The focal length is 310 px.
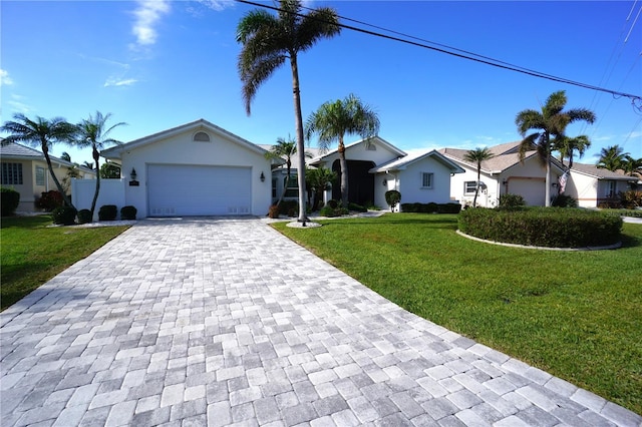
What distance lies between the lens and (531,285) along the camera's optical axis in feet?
17.6

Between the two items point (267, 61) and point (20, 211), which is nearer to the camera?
point (267, 61)

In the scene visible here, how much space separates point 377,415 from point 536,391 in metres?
1.41

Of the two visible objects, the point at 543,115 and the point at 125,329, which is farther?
the point at 543,115

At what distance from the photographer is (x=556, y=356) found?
3082mm

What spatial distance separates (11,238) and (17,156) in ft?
39.7

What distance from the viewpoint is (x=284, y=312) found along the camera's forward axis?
423 centimetres

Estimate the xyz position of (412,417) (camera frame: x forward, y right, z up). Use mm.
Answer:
(2297, 685, -1524)

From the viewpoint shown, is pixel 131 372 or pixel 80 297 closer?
pixel 131 372

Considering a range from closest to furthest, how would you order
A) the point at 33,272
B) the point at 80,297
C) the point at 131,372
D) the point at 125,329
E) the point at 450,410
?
the point at 450,410, the point at 131,372, the point at 125,329, the point at 80,297, the point at 33,272

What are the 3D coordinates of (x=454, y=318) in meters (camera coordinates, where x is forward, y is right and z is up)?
(4.02, 1.75, -1.37)

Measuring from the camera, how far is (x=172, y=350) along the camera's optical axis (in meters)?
3.23

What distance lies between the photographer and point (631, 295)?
4891 mm

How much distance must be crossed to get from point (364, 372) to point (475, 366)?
3.58 feet

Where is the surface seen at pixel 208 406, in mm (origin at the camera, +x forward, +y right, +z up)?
(2404, -882, -1509)

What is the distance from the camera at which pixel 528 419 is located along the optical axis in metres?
2.29

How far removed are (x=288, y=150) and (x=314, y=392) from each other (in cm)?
1438

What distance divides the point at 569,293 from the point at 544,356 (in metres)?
2.63

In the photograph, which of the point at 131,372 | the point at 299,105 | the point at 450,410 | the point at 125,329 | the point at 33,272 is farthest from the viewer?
the point at 299,105

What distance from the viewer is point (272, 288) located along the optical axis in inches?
206

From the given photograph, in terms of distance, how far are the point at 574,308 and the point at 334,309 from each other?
11.1 feet

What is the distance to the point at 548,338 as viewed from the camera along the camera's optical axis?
11.3 feet

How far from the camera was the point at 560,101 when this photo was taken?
2134 cm
